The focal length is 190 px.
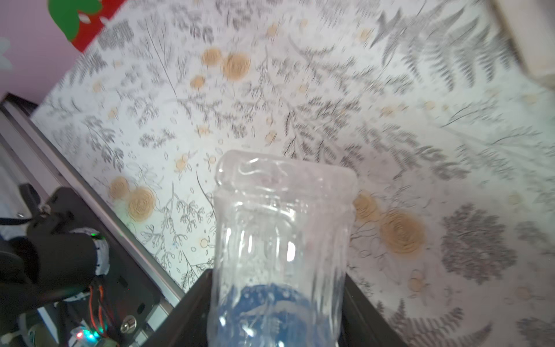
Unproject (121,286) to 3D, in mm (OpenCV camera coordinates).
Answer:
(-164, 119, 208)

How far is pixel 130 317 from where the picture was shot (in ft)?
0.651

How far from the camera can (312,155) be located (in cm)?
21.6

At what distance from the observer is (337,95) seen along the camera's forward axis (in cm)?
22.6

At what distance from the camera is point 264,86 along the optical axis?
24.4cm

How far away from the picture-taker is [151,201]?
237mm

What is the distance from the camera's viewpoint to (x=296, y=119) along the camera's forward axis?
22.8cm

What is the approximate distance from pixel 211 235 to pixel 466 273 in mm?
243

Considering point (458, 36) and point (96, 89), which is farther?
point (96, 89)

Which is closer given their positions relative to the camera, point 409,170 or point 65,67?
point 409,170

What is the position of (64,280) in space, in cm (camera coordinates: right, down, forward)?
(-19.6, 9.8, 18.1)

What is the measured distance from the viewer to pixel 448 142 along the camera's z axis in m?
0.195

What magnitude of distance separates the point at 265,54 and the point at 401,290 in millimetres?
285

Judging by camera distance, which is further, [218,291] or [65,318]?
[65,318]

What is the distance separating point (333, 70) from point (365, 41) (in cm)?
5.1

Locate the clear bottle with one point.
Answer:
(282, 240)

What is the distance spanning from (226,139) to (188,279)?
0.498 feet

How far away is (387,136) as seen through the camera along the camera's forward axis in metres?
0.206
